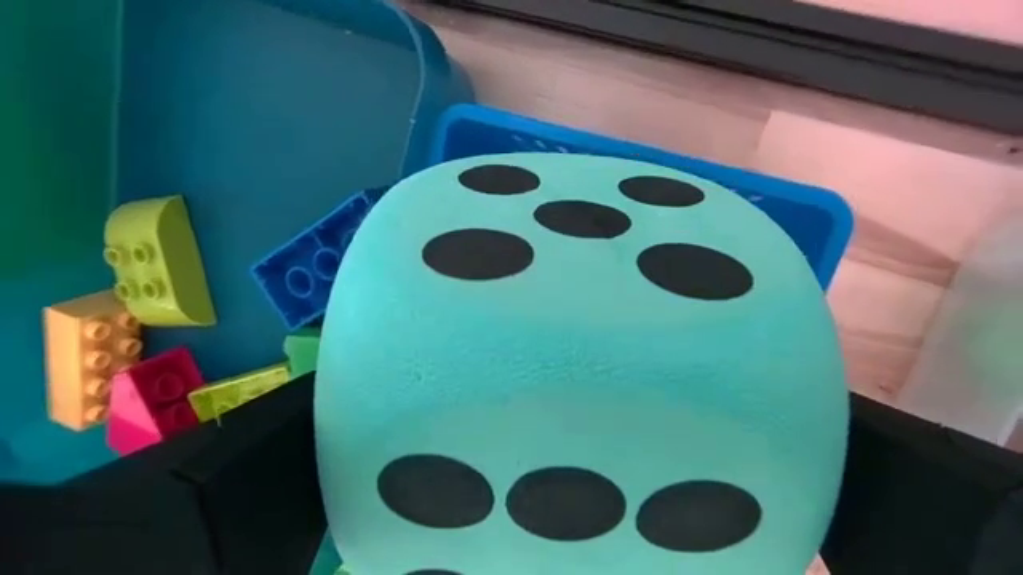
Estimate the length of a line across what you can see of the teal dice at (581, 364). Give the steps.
Physical span ≈ 7.5 cm
Endpoints: (318, 364), (841, 364)
Span in the image = 841 - 318 = 523 px
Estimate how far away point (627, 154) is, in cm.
13.6
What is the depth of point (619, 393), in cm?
6.7
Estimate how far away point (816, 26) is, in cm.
14.9
